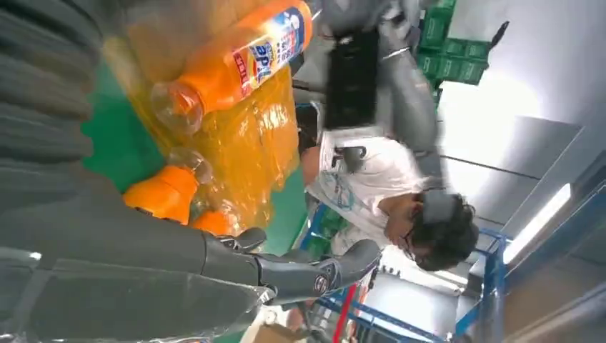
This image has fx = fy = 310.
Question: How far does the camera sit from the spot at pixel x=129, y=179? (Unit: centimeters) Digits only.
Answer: 37.3

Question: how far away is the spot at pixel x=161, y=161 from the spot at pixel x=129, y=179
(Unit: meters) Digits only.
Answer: 0.051

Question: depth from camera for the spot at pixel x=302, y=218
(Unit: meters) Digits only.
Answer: 1.010

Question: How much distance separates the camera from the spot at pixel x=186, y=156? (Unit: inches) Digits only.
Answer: 15.8

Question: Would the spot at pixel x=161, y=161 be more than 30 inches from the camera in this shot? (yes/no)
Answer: no

